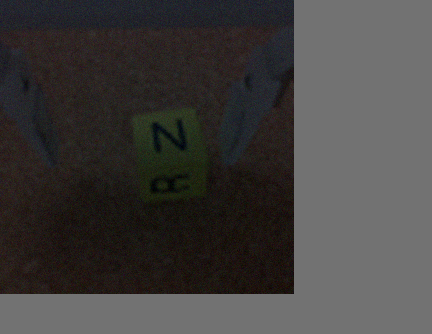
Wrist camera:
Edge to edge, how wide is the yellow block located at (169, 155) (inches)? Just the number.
1.3
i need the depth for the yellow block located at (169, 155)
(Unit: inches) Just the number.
6.7
